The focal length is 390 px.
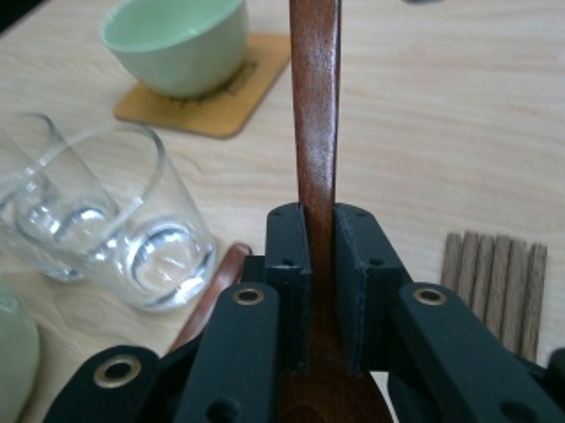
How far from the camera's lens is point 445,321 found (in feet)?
0.199

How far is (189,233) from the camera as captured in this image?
0.718ft

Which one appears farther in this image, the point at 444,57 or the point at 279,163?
the point at 444,57

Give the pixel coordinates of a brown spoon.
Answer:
[315, 113]

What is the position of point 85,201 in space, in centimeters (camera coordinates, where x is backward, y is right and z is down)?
(-22.4, -11.5, -0.6)

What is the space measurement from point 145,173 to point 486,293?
19.6cm

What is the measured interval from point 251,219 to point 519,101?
0.197m

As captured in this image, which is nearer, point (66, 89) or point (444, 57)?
point (444, 57)

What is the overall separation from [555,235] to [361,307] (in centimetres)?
17.8

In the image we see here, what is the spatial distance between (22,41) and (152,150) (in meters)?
0.460

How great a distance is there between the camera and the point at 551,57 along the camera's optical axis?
0.901 ft

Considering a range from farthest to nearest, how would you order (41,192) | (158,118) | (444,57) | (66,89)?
(66,89) > (158,118) > (444,57) > (41,192)

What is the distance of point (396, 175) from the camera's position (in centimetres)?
24.3

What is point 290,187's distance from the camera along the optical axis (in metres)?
0.256

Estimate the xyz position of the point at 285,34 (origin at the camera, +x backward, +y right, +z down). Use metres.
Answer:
(-0.368, 0.003, -0.171)

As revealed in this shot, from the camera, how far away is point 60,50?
1.534 feet

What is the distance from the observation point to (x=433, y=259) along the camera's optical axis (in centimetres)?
20.4

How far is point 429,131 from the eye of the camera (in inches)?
10.16
